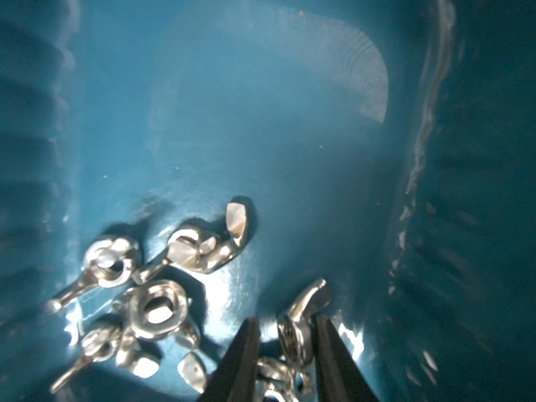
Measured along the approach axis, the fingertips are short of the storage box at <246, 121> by 2.8 cm.
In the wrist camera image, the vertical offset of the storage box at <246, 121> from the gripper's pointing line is 7.5 cm up.
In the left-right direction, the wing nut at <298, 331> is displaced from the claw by 0.4 cm right.
